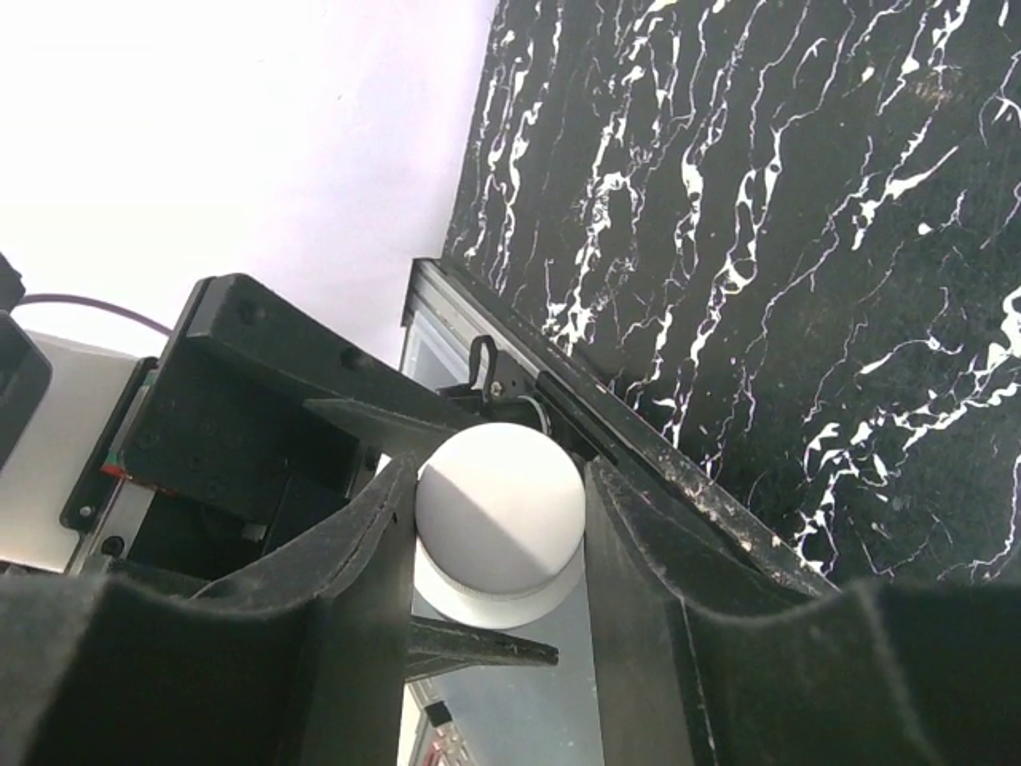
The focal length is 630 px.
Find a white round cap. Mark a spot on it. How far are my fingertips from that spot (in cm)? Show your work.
Where the fingertips would meet: pixel (505, 472), depth ≈ 14.9 cm
White round cap: pixel (501, 493), depth ≈ 14.1 cm
Forward = object depth − fingertip depth = 14.1 − 14.9 = -0.8 cm
Right of the fingertips ≈ -0.1 cm
Down from the fingertips ≈ 0.4 cm
Total distance = √(forward² + right² + down²) = √((-0.8)² + (-0.1)² + 0.4²) = 0.9 cm
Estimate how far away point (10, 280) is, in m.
0.138
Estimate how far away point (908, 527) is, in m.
0.328
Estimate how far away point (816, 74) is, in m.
0.353
